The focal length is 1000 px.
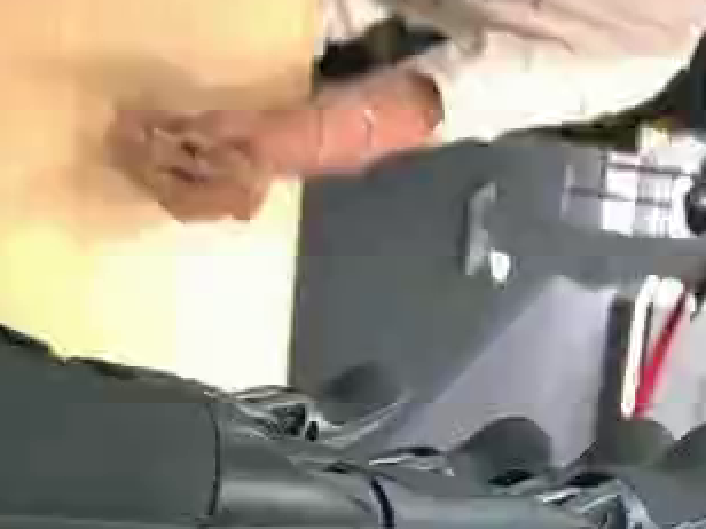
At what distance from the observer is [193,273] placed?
0.721 m

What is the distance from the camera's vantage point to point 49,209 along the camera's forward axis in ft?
1.872

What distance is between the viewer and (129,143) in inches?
24.34

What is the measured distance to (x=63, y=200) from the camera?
1.899 ft

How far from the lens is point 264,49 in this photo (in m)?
0.733

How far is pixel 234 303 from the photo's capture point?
2.582ft
